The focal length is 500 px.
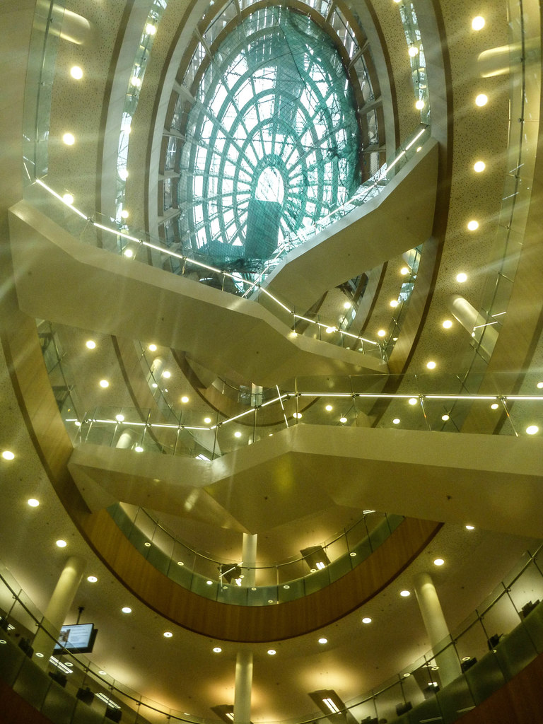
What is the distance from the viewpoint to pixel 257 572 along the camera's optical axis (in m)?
15.5

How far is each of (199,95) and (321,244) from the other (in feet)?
43.9

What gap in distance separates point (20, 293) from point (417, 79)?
1137 centimetres

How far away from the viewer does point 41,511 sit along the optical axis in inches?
432

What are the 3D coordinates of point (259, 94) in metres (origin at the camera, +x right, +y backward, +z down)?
(-0.67, -28.70, -15.33)

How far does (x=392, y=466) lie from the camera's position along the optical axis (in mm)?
8422

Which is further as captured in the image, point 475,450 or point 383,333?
point 383,333

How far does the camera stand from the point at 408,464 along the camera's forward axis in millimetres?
8242

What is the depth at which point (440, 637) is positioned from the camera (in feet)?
36.0

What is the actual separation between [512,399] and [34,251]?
362 inches

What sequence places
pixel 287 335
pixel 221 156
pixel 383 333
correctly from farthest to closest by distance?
1. pixel 221 156
2. pixel 383 333
3. pixel 287 335

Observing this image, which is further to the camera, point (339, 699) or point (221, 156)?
point (221, 156)

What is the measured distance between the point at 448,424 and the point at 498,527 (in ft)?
6.49

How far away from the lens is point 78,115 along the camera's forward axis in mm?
13961

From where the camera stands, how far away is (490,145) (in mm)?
12258

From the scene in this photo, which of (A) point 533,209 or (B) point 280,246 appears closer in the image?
(A) point 533,209

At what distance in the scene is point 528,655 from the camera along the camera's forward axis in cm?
709

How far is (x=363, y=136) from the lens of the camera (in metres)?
22.8

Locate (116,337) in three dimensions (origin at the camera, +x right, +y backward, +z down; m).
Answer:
(-4.87, -15.73, -0.77)

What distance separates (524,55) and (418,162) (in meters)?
4.81

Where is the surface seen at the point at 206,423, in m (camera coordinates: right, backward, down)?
(-1.48, -11.34, 1.40)

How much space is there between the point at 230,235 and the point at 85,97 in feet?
50.1

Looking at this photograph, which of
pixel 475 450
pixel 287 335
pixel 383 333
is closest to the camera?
pixel 475 450
